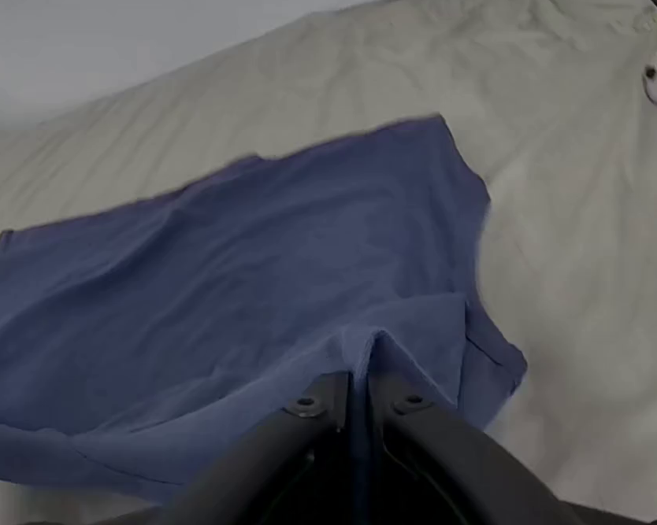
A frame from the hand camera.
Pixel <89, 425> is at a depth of 30.6 centimetres.
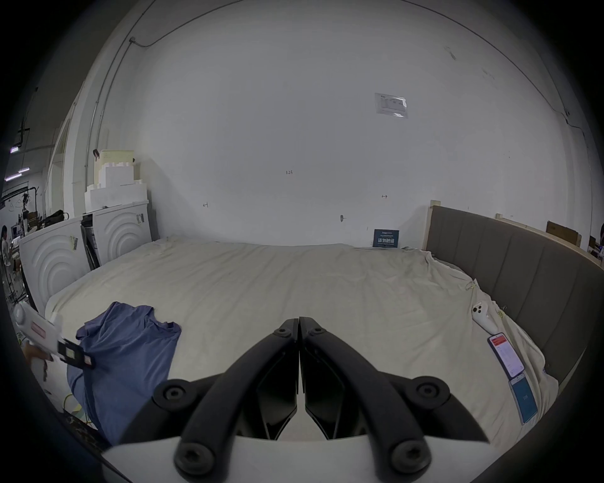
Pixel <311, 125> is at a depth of 96.8 centimetres.
